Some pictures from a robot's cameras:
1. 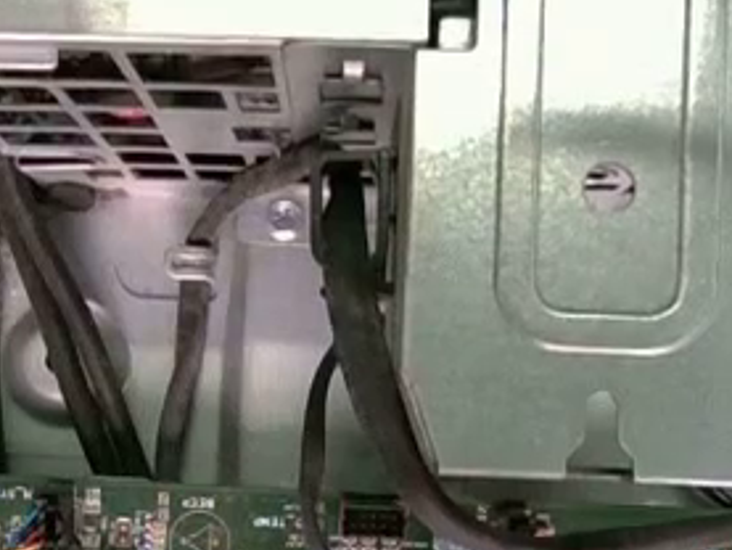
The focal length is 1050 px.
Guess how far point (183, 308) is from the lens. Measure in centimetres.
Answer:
22 cm.
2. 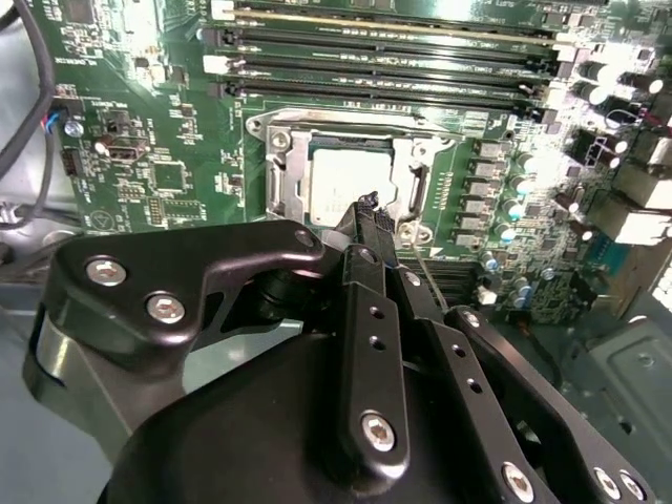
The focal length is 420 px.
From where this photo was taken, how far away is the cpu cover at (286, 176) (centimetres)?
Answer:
21 cm.
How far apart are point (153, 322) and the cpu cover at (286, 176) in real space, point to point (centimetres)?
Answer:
15 cm.
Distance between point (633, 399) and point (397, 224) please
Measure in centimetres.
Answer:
14 cm.
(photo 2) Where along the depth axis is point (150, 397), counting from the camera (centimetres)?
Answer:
7 cm.
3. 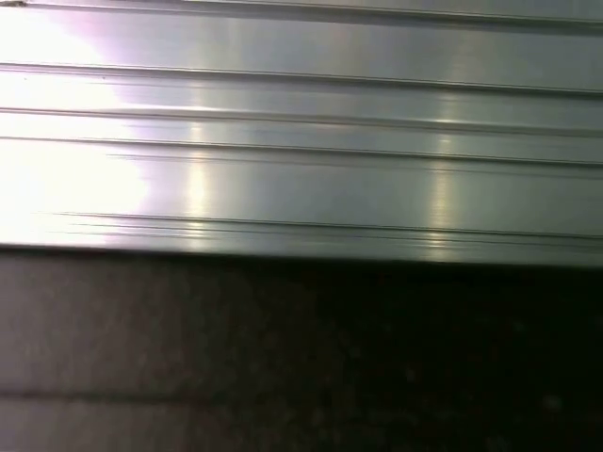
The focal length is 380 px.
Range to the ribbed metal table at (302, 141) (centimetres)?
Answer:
20 cm.
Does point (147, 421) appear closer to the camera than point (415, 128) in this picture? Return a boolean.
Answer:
True
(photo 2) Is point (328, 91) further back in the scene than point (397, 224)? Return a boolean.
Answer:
False
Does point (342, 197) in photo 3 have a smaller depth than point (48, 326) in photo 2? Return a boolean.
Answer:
False
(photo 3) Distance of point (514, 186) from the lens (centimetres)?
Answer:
20 cm.
